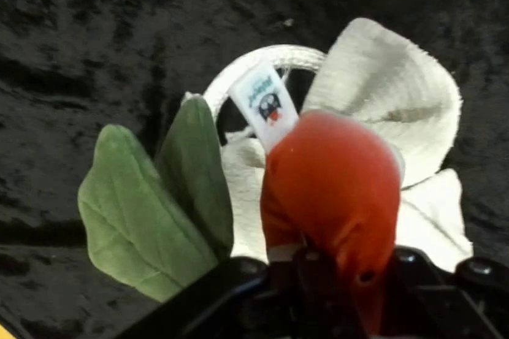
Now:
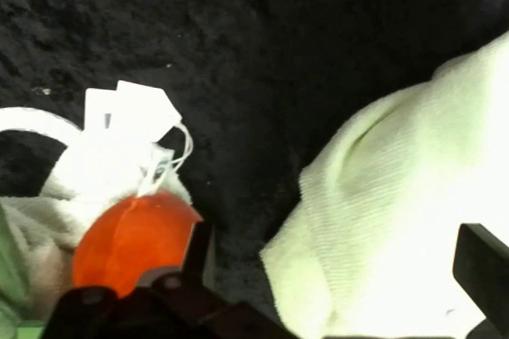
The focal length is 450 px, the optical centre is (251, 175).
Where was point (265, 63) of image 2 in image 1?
out of view
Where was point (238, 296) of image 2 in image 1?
[499, 184]
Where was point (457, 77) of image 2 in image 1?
out of view
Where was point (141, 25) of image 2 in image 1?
out of view
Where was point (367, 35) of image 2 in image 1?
out of view
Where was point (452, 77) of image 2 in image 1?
out of view
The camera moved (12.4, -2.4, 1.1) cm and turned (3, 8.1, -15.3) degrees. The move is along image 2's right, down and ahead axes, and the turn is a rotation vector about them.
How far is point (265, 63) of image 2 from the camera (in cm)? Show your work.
In image 1: out of view, so can't triangulate
Depth by eye ≈ 26.7 cm
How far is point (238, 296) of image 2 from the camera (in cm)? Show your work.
In image 1: (499, 184)
Lens distortion: small
Without the rotation = (499, 184) rotated by (-3, -8.1, 15.3) degrees = (410, 259)
Parallax in x = 410 - 238 = 172 px
Pixels from centre = 410 - 251 = 159 px
Depth = (focal length × move right - pixels from centre × move ahead) / parallax = (450 × 12.4 - 159 × 1.1) / 172 = (5580 - 174.9) / 172 = 5405.1 / 172 = 31.4 cm
